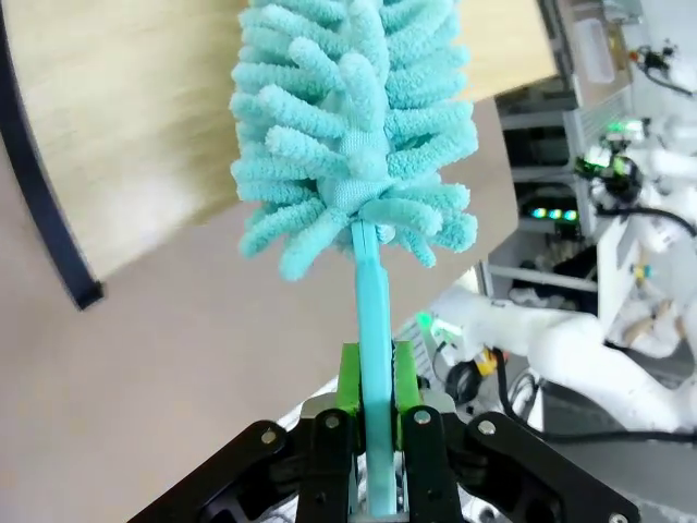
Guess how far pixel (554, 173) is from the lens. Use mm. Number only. 1656
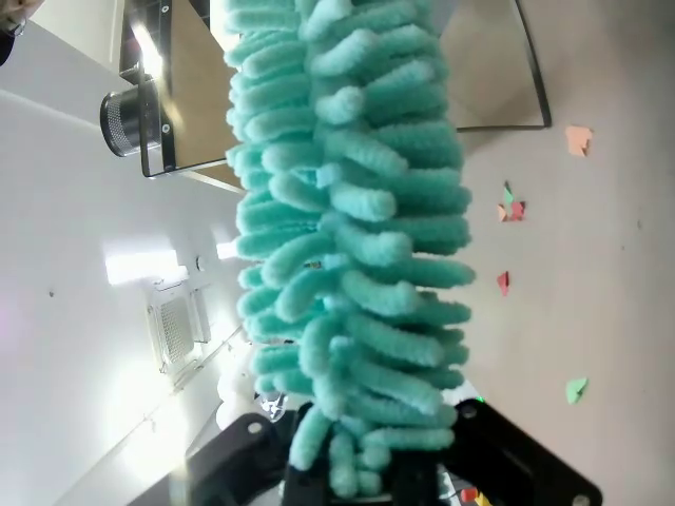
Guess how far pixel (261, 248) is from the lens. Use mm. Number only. 114
